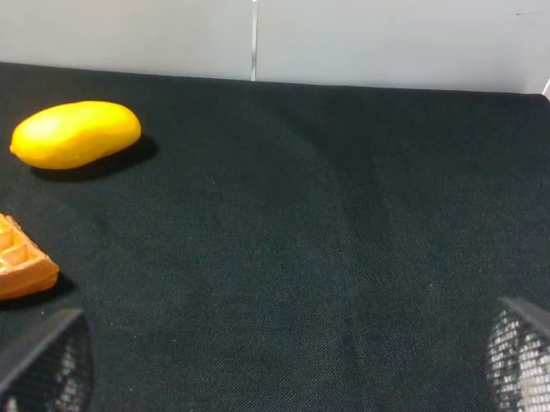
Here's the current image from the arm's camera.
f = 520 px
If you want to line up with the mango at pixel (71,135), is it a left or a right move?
Left
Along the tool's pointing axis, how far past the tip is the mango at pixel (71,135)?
Approx. 356 millimeters
